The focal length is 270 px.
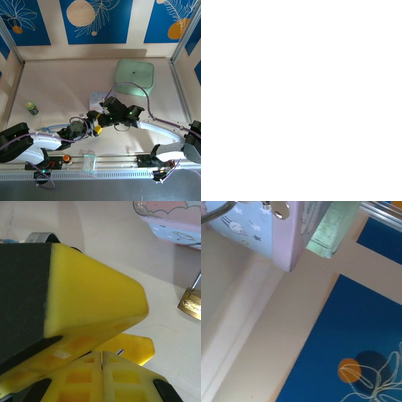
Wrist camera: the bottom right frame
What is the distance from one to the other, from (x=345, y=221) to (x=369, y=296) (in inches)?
15.74

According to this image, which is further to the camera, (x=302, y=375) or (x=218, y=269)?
(x=302, y=375)

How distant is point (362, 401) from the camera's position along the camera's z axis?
0.682 meters

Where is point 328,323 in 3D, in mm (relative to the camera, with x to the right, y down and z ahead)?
(71, 59, 725)

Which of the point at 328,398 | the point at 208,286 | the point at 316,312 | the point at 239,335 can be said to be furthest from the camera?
the point at 316,312

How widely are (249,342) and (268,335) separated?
2.05 inches

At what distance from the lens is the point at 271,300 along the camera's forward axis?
722 millimetres

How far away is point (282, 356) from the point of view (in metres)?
0.689

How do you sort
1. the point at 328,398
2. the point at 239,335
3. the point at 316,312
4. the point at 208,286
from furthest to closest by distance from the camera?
the point at 316,312 → the point at 328,398 → the point at 239,335 → the point at 208,286

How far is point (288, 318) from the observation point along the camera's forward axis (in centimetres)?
71.5

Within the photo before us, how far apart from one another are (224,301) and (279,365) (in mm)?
381

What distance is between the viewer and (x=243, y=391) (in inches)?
25.92

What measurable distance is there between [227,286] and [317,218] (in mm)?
158

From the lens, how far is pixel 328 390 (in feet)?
2.232

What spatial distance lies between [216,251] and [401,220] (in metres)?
0.695

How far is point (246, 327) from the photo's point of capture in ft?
1.836

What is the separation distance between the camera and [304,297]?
2.411ft

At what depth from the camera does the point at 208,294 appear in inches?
10.97

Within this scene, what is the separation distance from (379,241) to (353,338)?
300 millimetres

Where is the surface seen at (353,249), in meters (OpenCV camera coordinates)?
(0.150, -0.149, 0.791)

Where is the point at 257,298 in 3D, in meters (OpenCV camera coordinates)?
(-0.086, -0.005, 0.530)

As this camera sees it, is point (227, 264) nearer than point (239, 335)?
Yes

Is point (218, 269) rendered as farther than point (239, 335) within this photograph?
No
